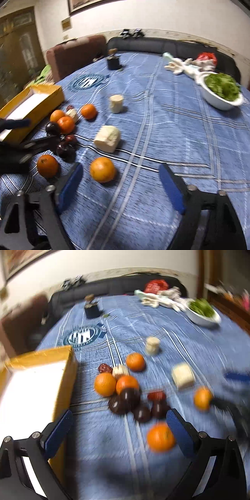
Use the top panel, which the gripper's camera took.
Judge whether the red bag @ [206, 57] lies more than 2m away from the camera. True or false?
false
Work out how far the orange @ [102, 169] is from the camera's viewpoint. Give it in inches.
about 5.1in
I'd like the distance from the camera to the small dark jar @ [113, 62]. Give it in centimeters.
about 43.1cm
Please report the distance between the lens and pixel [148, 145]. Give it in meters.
about 0.182m
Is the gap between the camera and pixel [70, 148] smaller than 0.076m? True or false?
false
